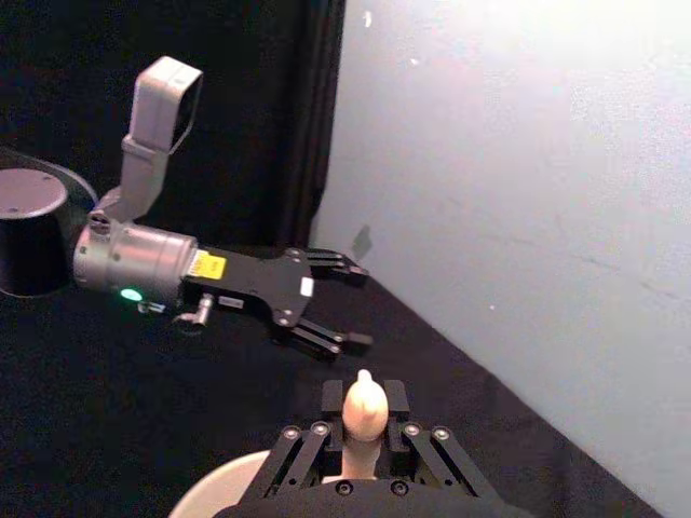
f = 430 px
The camera depth at the spot at pixel 219,390 is 410 millimeters.
The actual distance between the spot at pixel 179,138 and the spot at pixel 133,323 is close to 309 millimeters.
The additional distance from the camera to the spot at pixel 133,323, beyond the spot at pixel 200,253, is 152 millimeters.
The camera sees the spot at pixel 105,181 at a depth of 838 millimeters.
